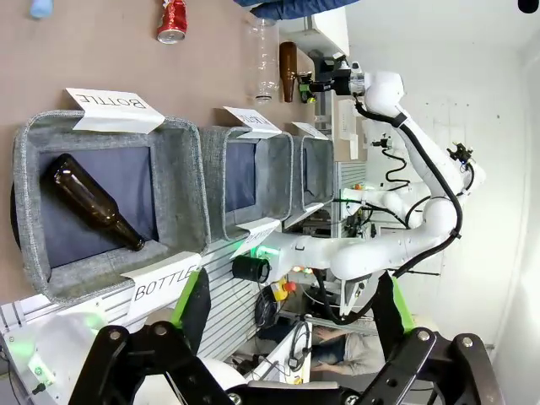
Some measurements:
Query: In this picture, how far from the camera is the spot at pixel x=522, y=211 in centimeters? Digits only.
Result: 259.9
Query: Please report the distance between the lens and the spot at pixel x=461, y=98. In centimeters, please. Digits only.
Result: 277.3
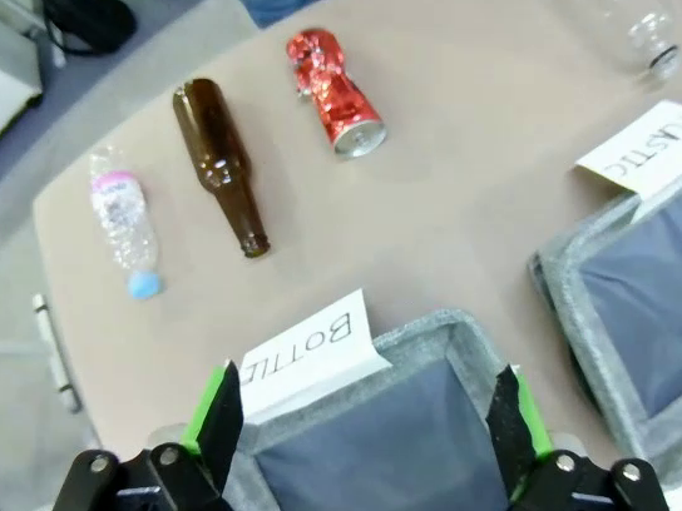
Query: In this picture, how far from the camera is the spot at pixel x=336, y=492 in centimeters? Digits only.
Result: 38.7
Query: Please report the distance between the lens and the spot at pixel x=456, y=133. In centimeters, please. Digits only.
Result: 41.3
